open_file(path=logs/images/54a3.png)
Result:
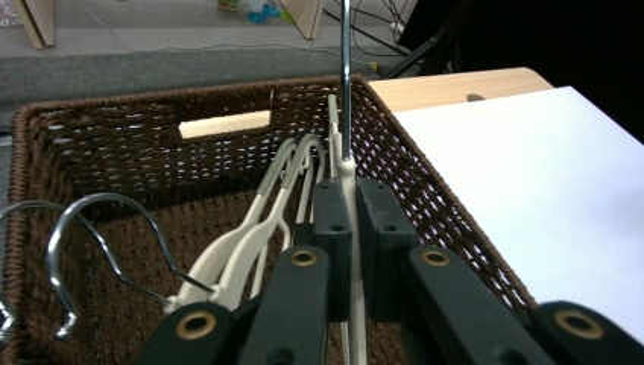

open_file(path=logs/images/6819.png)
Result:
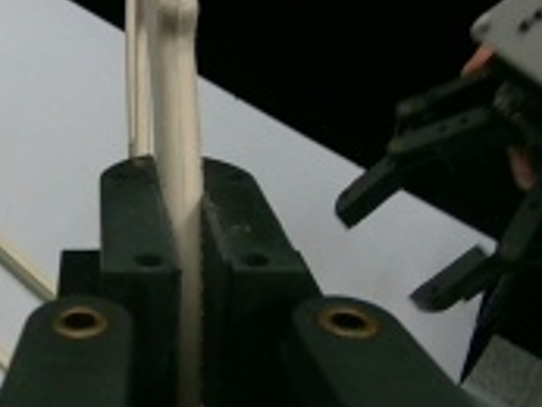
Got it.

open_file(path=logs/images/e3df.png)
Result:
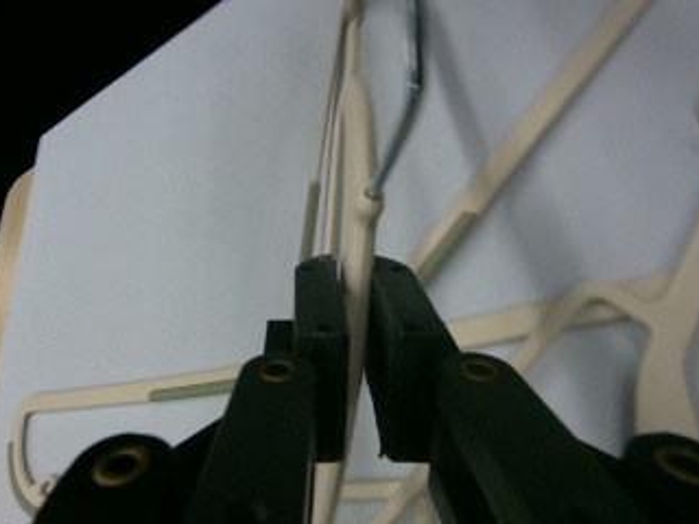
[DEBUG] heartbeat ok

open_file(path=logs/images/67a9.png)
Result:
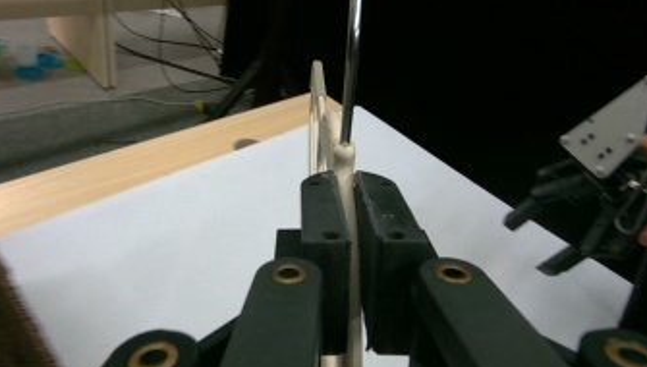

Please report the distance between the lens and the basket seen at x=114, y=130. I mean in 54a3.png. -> Looks like 24.1 cm.
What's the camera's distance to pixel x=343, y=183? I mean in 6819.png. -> Estimated at 59.0 cm.
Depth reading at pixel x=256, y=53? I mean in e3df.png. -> Close to 32.3 cm.
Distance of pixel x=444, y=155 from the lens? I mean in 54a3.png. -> I'd say 45.4 cm.
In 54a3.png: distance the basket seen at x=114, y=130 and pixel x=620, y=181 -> I'd say 67.8 cm.
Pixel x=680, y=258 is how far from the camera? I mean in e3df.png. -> The depth is 16.8 cm.
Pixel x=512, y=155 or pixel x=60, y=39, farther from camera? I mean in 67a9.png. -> The more distant is pixel x=60, y=39.
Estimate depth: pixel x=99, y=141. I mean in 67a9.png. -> Around 144.8 cm.
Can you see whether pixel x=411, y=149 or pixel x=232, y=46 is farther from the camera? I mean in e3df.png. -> Pixel x=232, y=46, I'd say.
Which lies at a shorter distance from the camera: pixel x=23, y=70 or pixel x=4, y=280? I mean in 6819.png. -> Pretty sure it's pixel x=4, y=280.
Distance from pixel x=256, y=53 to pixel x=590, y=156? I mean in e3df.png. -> About 22.9 cm apart.
